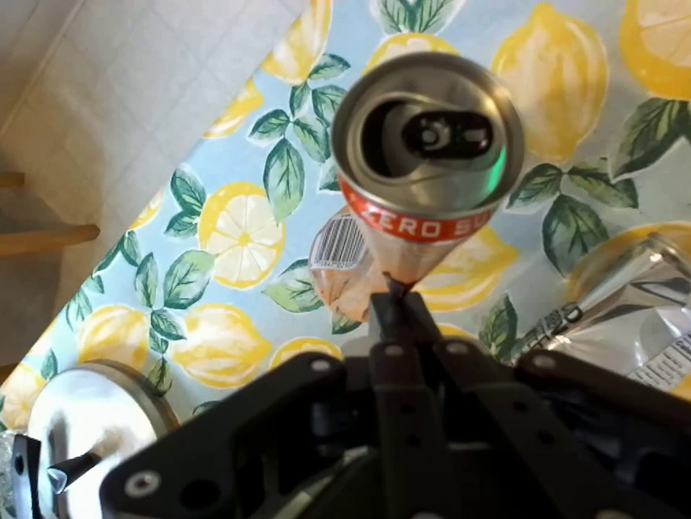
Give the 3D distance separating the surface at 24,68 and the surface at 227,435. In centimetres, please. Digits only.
156.6

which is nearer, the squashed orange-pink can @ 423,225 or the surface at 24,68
squashed orange-pink can @ 423,225

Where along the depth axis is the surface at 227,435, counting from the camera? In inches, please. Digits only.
3.7

